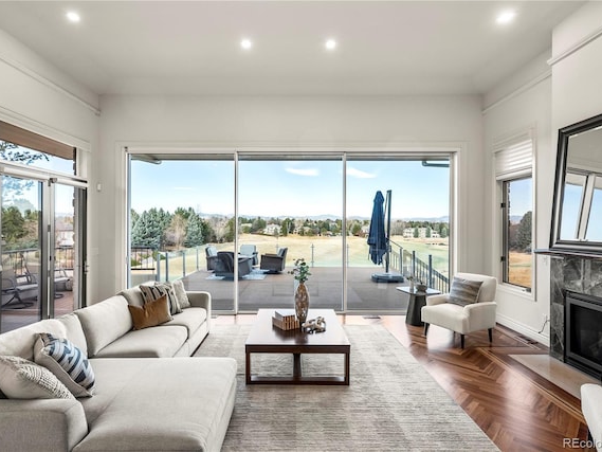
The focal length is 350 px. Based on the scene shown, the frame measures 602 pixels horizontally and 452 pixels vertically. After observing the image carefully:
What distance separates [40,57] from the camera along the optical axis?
14.0 ft

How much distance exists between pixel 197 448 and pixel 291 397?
51.7 inches

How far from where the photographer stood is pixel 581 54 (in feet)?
11.2

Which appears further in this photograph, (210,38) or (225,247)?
(225,247)

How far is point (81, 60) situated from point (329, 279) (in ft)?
15.3

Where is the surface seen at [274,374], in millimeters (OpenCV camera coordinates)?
(-246, 1367, 3239)

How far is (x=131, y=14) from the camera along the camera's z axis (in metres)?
3.49

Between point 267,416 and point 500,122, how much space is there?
5003mm

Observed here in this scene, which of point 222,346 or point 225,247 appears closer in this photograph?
point 222,346

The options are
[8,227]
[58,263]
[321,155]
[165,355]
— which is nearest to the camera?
[165,355]

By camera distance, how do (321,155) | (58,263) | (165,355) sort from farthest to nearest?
(321,155)
(58,263)
(165,355)

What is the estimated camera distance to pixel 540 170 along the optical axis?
14.3 ft

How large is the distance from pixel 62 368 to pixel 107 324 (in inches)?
42.0

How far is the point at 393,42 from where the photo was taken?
4.08 m

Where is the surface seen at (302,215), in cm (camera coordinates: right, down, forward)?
(1, -17, 570)

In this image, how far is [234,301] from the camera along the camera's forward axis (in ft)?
18.7

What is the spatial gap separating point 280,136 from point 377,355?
11.5 feet

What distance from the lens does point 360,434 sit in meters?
2.34

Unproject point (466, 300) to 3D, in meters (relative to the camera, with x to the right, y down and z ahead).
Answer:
(2.02, 0.91, 4.36)

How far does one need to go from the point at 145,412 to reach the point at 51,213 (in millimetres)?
3770

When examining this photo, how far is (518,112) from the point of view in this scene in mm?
4776

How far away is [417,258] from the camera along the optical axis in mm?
5815

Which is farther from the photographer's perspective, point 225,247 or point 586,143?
point 225,247
